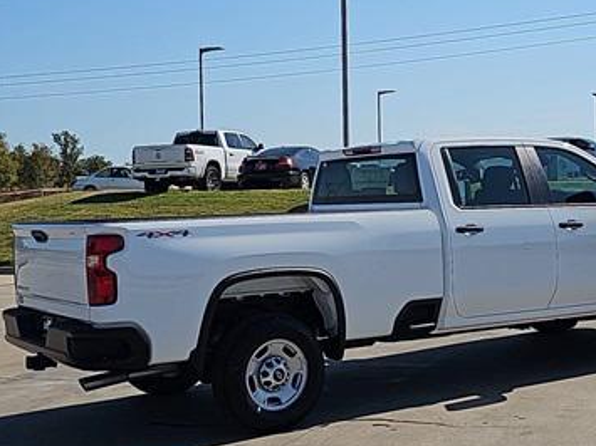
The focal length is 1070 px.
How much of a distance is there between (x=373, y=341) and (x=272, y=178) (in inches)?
911

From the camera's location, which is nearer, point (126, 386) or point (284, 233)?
point (284, 233)

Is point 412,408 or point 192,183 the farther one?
point 192,183

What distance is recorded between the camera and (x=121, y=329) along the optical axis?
257 inches

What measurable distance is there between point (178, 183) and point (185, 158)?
4.42 ft

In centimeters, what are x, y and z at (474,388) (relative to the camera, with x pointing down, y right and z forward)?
(129, 138, 831)

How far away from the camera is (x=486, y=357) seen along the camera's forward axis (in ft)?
31.8

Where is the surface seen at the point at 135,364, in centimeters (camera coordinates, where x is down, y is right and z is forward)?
(87, -100, 659)

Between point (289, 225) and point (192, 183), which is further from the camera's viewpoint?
point (192, 183)

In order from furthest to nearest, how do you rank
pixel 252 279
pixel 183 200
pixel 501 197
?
1. pixel 183 200
2. pixel 501 197
3. pixel 252 279

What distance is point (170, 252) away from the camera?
6647 mm

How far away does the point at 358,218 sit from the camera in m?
7.43

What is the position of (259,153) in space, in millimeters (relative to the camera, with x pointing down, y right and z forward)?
(-2053, -1135, 31409)

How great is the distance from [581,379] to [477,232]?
1606mm

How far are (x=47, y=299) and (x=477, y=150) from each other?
350 centimetres

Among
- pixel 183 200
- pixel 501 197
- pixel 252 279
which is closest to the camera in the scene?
pixel 252 279

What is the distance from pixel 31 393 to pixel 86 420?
1.34 metres

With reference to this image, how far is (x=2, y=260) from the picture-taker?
78.2 feet

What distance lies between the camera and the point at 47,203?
105ft

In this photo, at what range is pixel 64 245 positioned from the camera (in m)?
6.95

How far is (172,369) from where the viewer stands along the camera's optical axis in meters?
6.83

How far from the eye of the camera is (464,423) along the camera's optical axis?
23.6ft

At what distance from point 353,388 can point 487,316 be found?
131cm
